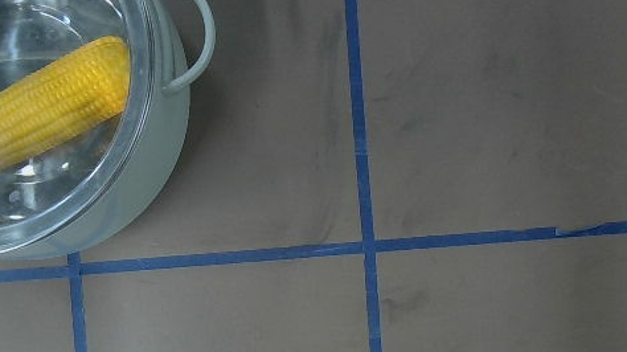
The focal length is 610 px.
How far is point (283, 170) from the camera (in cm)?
49.9
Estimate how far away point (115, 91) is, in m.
0.413
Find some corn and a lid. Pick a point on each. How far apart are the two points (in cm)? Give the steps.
Corn: pixel (80, 91), depth ≈ 40.9 cm
Lid: pixel (5, 54), depth ≈ 44.7 cm
Offset across the image ≈ 7.7 cm
Depth offset = 44.7 - 40.9 = 3.8 cm
Straight-line distance = √(offset across the image² + depth offset²) = √(7.7² + 3.8²) = 8.6 cm
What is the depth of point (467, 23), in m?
0.494
